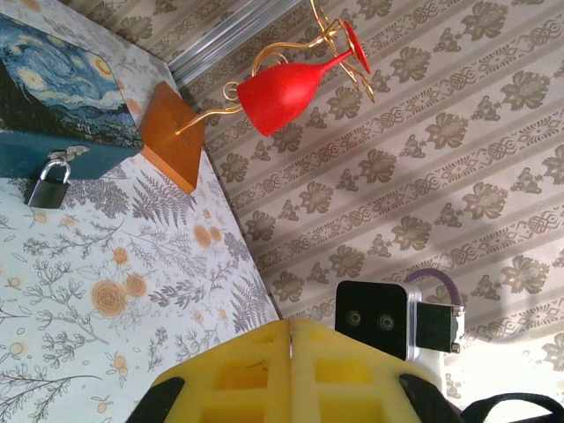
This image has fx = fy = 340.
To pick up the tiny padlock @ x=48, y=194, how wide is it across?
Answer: I'd put it at 0.028 meters.
